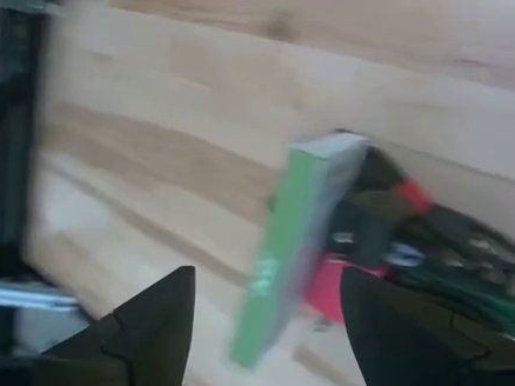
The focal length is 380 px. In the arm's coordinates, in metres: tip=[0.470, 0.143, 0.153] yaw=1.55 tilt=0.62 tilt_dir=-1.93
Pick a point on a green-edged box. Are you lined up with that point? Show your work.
Green-edged box: at (296, 254)
Spot straight below the gripper: (365, 224)
Gap right in the image ≈ -0.020 m
Gap up in the image ≈ -0.010 m
Image right, in the arm's axes = (cos(yaw), sin(yaw)) = (cos(1.55), sin(1.55)) = (0.021, 1.000)
Image up, in the arm's axes = (-sin(yaw), cos(yaw)) = (-1.000, 0.021)
Move = gap right × image right + gap up × image up = -0.020 × (0.021, 1.000) + (-0.010) × (-1.000, 0.021) = (0.010, -0.020) m
Goal = tip + move = (0.470, 0.143) + (0.010, -0.020) = (0.480, 0.123) m
Distance to move = √(0.010² + (-0.020)²) = 0.022 m
Lined up (within 0.02 m)? 0.022 ≥ 0.02, so no
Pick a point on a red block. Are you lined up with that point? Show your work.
Red block: at (329, 285)
Spot straight below the gripper: (365, 224)
Gap right in the image ≈ -0.020 m
Gap up in the image ≈ -0.039 m
Image right, in the arm's axes = (cos(yaw), sin(yaw)) = (cos(1.55), sin(1.55)) = (0.021, 1.000)
Image up, in the arm's axes = (-sin(yaw), cos(yaw)) = (-1.000, 0.021)
Move = gap right × image right + gap up × image up = -0.020 × (0.021, 1.000) + (-0.039) × (-1.000, 0.021) = (0.039, -0.021) m
Goal = tip + move = (0.470, 0.143) + (0.039, -0.021) = (0.509, 0.122) m
Distance to move = √(0.039² + (-0.021)²) = 0.044 m
Lined up (within 0.02 m)? 0.044 ≥ 0.02, so no
